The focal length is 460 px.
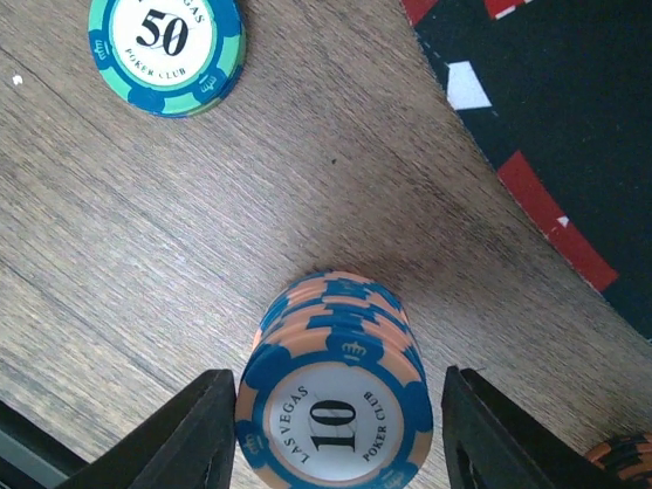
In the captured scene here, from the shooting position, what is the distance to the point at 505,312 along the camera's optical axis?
129 millimetres

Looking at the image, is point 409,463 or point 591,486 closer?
point 591,486

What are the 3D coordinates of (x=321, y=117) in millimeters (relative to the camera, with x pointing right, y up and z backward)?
(-1, 34, -122)

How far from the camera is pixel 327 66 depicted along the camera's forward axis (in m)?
0.119

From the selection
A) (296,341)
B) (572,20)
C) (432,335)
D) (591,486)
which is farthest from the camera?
(432,335)

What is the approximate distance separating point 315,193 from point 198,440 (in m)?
0.072

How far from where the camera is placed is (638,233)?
118 millimetres

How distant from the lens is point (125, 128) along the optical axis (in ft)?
0.418

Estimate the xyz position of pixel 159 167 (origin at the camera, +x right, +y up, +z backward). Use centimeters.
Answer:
(-4.7, 2.2, -12.9)

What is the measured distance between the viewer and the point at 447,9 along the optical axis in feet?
0.365

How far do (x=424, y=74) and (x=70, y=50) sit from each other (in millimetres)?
97

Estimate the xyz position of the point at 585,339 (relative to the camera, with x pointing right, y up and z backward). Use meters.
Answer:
(0.074, -0.027, -0.129)

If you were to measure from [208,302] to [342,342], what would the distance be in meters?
0.061

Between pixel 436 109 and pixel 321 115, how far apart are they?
0.030m

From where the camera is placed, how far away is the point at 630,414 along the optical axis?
0.132 m

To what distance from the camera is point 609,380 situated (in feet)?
0.429

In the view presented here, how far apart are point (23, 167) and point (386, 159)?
4.14 inches

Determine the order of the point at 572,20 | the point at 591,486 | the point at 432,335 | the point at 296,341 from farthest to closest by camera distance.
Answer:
the point at 432,335 > the point at 572,20 > the point at 296,341 > the point at 591,486

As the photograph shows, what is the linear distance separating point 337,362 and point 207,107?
0.249 feet

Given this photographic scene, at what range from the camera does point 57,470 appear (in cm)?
15.2

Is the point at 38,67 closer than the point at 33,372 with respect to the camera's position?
Yes

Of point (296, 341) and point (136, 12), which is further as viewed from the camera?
point (136, 12)

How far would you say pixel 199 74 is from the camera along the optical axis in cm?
11.6
